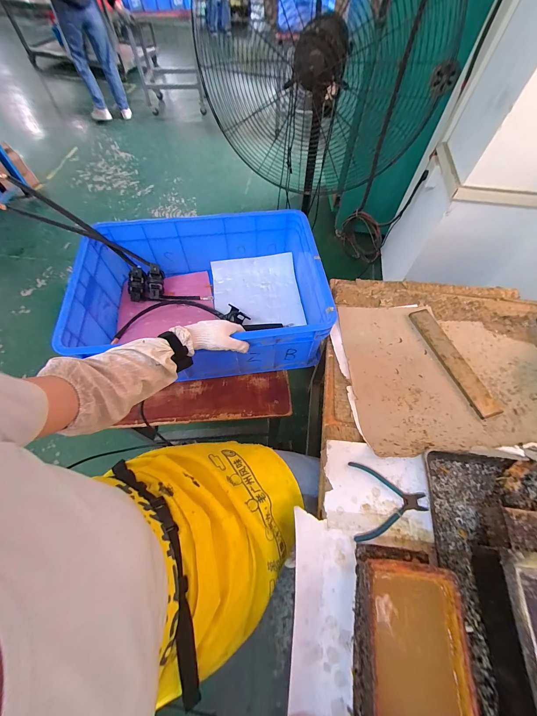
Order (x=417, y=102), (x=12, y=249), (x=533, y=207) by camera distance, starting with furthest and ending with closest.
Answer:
(x=12, y=249)
(x=417, y=102)
(x=533, y=207)

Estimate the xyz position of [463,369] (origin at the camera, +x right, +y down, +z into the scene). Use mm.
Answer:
(473, 27, 658)

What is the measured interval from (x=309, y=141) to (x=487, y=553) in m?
1.358

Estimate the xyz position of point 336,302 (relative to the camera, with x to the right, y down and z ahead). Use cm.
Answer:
(19.3, -15.8, 76.8)

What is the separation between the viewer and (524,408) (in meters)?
0.623

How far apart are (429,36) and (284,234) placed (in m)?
1.355

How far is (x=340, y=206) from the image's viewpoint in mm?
1960

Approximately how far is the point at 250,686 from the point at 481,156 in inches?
79.52

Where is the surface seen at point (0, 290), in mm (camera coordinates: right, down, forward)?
(-1815, -456, 1840)

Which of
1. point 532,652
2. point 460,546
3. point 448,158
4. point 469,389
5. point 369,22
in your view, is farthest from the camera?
point 448,158

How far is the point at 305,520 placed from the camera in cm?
48.2

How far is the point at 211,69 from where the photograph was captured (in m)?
0.929

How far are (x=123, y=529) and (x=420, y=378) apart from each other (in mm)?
658

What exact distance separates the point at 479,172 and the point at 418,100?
2.494 ft

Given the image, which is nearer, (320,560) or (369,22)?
(320,560)

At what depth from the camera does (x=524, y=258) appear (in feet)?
3.680

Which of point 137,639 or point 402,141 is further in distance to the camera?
point 402,141

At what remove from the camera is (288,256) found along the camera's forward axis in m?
0.918

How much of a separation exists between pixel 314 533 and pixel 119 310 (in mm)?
792

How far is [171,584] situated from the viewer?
0.344 meters

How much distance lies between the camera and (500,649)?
0.385m

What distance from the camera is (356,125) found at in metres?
1.588

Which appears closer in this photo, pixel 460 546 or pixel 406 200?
pixel 460 546
